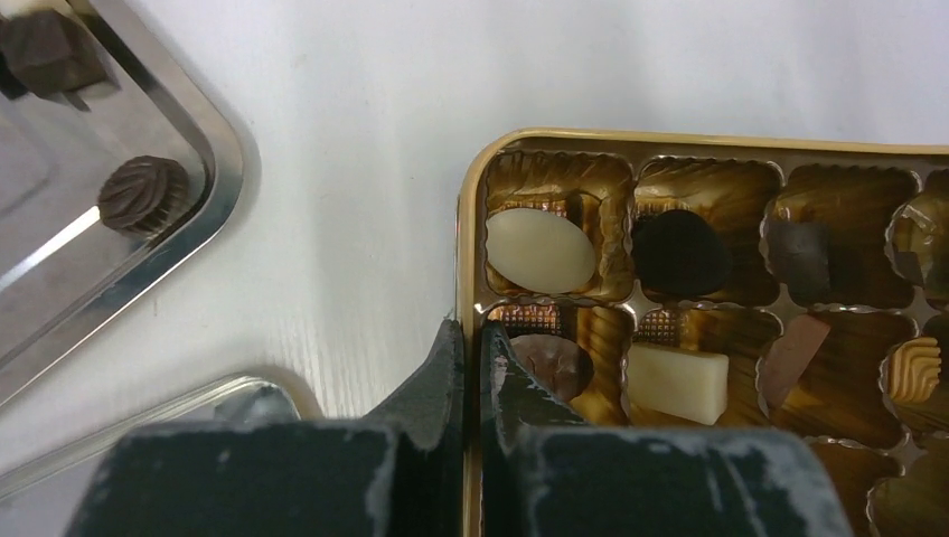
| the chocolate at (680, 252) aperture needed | 3.2 centimeters |
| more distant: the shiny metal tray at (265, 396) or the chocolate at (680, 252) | the shiny metal tray |
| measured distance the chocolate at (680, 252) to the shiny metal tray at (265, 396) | 16.8 centimeters |
